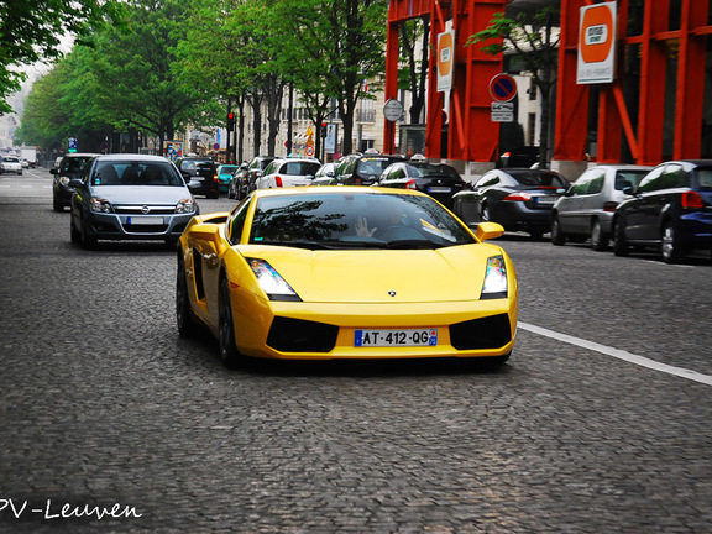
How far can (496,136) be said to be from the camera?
42.4 meters

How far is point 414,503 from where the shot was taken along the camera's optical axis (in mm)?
4843

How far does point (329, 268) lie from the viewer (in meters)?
7.91

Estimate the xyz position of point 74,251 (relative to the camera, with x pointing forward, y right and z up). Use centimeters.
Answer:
(1954, -416, 23)

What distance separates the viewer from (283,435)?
6107 mm

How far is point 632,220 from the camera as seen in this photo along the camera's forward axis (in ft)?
68.8

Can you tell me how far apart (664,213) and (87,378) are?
1357cm

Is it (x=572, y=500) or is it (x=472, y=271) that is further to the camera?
(x=472, y=271)

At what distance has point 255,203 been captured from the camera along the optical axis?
29.5ft

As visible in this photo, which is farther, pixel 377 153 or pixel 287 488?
pixel 377 153

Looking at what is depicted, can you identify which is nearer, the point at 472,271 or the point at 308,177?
the point at 472,271

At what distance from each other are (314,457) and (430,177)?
24.4m

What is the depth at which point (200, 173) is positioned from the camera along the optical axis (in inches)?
2095

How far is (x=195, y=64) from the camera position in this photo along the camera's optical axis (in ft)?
254

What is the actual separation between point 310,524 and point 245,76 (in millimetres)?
64627

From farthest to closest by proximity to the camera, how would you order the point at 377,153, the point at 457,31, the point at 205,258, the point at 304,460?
1. the point at 457,31
2. the point at 377,153
3. the point at 205,258
4. the point at 304,460

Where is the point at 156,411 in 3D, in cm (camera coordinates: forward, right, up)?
(675, -102, -74)

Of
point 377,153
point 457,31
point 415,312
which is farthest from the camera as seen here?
point 457,31

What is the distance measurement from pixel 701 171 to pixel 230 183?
37.6 metres

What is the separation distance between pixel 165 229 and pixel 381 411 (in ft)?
43.1

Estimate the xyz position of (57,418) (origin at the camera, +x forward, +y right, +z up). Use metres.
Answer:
(6.52, -1.48, -0.75)

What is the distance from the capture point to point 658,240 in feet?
65.9

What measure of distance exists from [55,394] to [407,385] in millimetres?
1977
